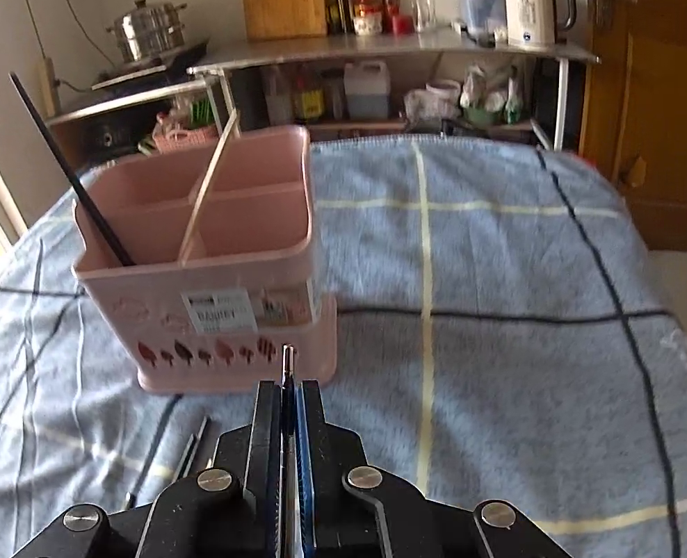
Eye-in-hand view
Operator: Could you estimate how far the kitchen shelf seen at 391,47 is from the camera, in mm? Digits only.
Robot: 1090
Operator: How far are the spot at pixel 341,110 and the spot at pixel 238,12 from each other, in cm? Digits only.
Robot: 56.7
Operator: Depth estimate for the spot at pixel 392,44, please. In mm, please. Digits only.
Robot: 1128
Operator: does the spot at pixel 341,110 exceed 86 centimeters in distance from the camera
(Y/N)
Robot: Y
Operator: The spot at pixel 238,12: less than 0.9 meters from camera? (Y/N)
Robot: N
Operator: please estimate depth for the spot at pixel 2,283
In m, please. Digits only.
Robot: 0.406
